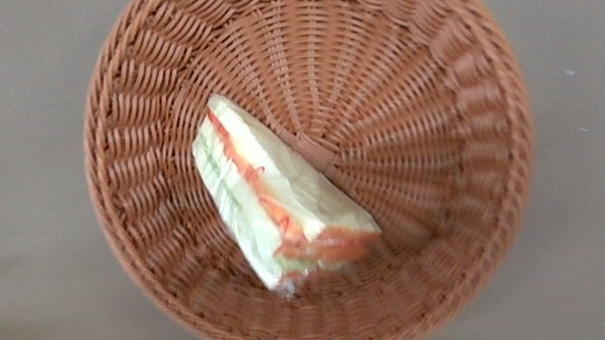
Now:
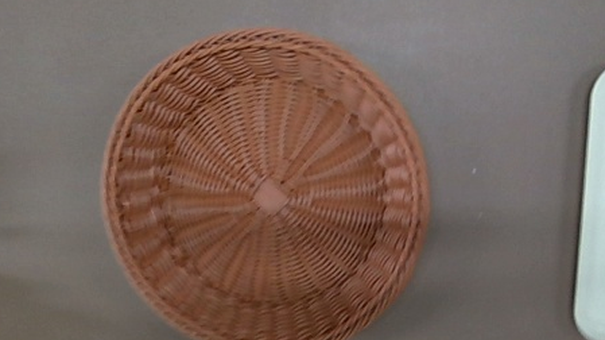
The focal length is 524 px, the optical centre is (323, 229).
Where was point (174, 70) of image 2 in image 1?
[152, 9]
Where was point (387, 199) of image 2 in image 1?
[465, 130]
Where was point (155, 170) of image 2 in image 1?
[154, 153]
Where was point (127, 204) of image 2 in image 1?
[127, 204]
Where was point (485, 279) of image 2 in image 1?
[601, 211]
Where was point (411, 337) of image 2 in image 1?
[515, 300]
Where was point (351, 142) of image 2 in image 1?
[405, 64]
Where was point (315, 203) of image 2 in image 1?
[373, 154]
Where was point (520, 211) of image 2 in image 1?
out of view
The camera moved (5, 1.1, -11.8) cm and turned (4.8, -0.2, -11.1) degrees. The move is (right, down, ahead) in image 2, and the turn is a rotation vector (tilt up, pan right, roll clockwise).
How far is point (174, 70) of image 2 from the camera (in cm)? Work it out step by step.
In image 1: (152, 9)
Lens distortion: small
Without the rotation = (152, 9) rotated by (-4.8, 0.2, 11.1) degrees = (199, 32)
Disparity in y = 32 - 70 = -38 px
Pixels from centre = 32 - 229 = -197 px
Depth = (focal length · move down - pixels from centre · move ahead) / disparity = (524 · 1.1 - (-197) · (-11.8)) / (-38) = (576.4 - 2324.6) / (-38) = -1748.2 / (-38) = 46.0 cm
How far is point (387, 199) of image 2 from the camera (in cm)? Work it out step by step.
In image 1: (465, 130)
Lens distortion: small
Without the rotation = (465, 130) rotated by (-4.8, 0.2, 11.1) degrees = (478, 203)
Disparity in x = 478 - 387 = 91 px
Pixels from centre = 478 - 323 = 155 px
Depth = (focal length · move right - pixels from centre · move ahead) / disparity = (524 · 5 - 155 · (-11.8)) / 91 = (2620 - (-1829)) / 91 = 4449 / 91 = 48.9 cm
